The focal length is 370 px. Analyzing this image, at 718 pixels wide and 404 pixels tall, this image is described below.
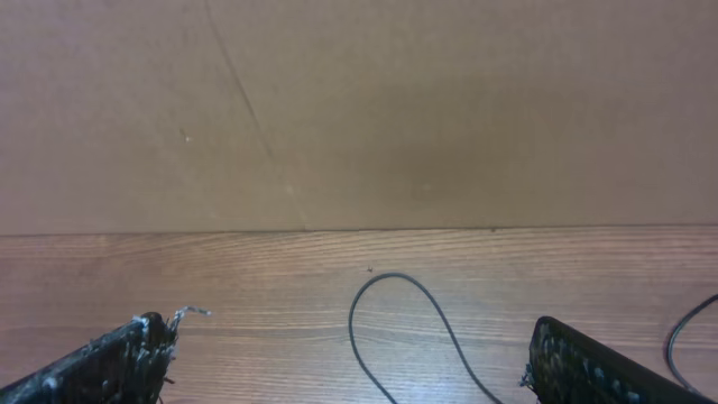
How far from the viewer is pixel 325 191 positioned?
1.710 ft

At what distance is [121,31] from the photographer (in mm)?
335

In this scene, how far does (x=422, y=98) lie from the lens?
14.70 inches

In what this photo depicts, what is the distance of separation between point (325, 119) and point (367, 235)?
0.787ft

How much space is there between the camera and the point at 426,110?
38.7 centimetres

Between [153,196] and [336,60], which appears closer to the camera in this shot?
[336,60]

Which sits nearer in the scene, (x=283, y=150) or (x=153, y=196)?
(x=283, y=150)

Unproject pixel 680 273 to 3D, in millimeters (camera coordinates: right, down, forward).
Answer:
(438, 98, 487)

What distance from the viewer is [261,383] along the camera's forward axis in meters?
0.486

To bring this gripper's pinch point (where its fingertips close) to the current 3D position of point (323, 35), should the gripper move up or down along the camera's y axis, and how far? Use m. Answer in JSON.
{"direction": "up", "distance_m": 0.182}

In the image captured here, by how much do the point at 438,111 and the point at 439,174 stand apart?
10.8 cm

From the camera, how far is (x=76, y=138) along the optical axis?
0.462m

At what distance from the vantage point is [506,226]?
55.9 centimetres

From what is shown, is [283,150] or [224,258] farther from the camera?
[224,258]

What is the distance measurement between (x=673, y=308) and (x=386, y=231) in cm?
39.1

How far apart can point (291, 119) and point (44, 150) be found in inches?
14.02

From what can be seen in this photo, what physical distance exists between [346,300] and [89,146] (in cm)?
40.5

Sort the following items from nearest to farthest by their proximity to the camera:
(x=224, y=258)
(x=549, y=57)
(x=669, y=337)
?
(x=549, y=57)
(x=669, y=337)
(x=224, y=258)

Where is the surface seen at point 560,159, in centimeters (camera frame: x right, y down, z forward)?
(24.5, -4.8, 43.3)

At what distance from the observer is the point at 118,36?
1.109 ft

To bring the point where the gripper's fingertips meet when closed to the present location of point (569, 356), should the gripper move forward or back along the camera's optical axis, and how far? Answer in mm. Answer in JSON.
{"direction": "back", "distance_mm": 17}

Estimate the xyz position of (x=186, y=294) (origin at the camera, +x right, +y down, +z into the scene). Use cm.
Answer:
(-27.0, 15.1, 57.9)

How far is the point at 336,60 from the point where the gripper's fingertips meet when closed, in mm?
302

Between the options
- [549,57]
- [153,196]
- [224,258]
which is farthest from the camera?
[224,258]

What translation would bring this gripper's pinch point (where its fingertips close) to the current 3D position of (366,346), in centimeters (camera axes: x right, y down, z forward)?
(1.4, 16.3, 39.9)

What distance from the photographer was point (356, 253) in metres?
0.575

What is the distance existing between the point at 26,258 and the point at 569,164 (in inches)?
35.94
